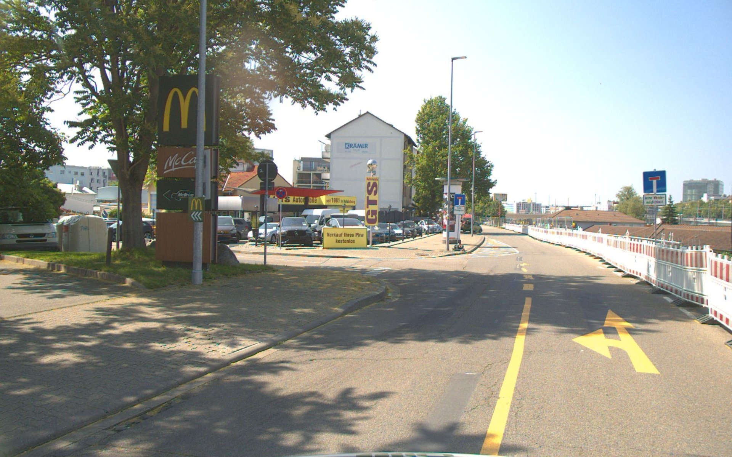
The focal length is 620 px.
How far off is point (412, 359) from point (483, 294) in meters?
6.74

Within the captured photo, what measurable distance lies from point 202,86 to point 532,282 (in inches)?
372

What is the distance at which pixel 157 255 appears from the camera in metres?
14.5

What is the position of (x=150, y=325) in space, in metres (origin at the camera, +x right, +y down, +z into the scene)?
(-3.07, 1.33, 8.52)

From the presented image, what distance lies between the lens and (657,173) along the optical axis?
17297mm

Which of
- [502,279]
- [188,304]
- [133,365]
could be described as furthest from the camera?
[502,279]

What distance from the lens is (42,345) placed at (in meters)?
7.09

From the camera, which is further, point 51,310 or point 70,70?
point 70,70

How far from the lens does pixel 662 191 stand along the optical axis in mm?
17264

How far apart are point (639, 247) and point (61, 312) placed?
571 inches

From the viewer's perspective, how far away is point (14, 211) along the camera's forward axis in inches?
842

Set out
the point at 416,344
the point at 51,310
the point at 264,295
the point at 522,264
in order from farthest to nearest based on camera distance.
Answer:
the point at 522,264 > the point at 264,295 > the point at 51,310 > the point at 416,344

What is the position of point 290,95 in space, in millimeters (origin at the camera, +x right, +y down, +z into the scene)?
(-2394, -3640, 18098)

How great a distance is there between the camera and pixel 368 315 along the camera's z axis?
10778mm

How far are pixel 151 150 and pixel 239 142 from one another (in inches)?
120

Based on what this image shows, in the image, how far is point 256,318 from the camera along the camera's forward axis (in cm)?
946

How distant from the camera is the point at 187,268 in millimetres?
14362

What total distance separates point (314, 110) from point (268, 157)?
10.5ft

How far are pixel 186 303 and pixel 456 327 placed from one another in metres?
4.62

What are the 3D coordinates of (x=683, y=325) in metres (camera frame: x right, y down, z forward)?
(4.90, 1.50, 9.69)

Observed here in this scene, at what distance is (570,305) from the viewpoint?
11.9 metres

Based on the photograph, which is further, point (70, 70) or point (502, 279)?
point (502, 279)

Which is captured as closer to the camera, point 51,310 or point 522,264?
point 51,310
